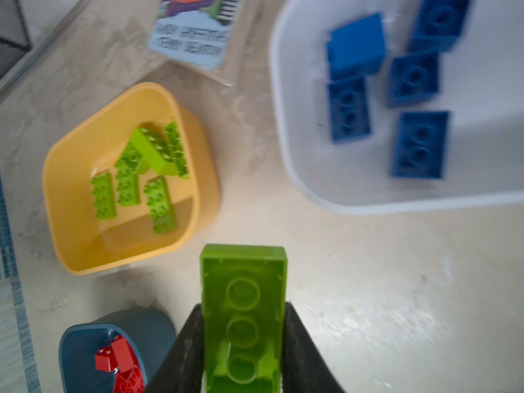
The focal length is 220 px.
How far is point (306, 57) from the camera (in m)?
0.22
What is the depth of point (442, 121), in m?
0.17
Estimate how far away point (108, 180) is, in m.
0.34
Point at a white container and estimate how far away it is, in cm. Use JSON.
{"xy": [500, 74], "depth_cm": 17.1}
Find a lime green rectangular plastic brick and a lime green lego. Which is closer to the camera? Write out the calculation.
Lime green rectangular plastic brick: pixel (243, 272), depth ~ 7.8 cm
Lime green lego: pixel (156, 190), depth ~ 29.5 cm
Comparison: 7.8 < 29.5
Answer: lime green rectangular plastic brick
